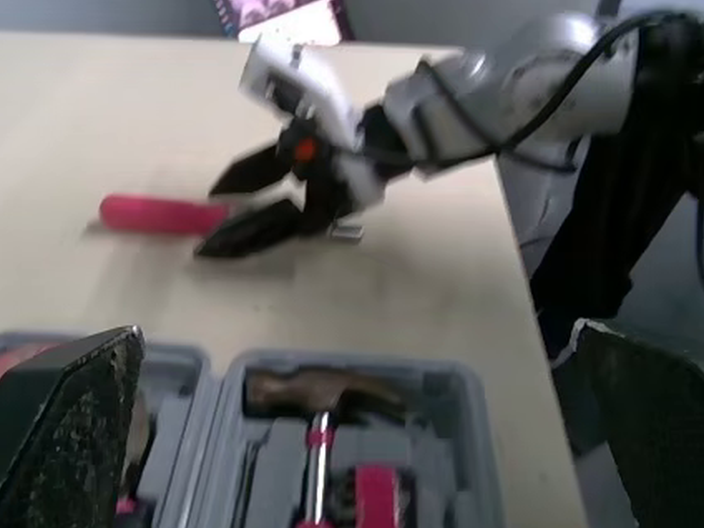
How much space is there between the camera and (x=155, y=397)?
0.29 meters

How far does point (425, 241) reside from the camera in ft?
1.38

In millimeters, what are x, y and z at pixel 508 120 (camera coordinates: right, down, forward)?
(80, -73, 342)

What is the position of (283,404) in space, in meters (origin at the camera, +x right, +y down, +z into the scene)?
(-0.031, 0.064, 0.291)

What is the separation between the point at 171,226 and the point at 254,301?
87 millimetres

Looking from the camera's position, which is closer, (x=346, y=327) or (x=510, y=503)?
(x=510, y=503)

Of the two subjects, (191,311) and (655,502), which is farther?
(191,311)

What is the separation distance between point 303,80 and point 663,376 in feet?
0.93

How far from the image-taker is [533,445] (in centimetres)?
29.5

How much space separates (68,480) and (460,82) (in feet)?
1.04

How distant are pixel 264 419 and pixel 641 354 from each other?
22.3 centimetres

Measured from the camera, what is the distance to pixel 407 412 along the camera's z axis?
0.29m

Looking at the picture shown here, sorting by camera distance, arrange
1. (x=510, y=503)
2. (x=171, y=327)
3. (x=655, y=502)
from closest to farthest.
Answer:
(x=655, y=502)
(x=510, y=503)
(x=171, y=327)

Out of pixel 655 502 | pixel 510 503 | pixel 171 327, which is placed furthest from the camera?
pixel 171 327

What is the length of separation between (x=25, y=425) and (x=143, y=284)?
0.32 meters

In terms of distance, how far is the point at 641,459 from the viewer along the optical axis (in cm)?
8.8

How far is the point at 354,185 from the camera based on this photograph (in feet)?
1.22

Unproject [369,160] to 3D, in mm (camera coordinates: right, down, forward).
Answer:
(10, -58, 369)

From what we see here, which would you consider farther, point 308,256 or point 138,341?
point 308,256

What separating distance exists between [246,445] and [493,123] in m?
0.20

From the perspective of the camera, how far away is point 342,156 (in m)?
0.36

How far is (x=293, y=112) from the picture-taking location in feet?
1.13

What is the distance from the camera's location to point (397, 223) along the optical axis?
0.43 metres
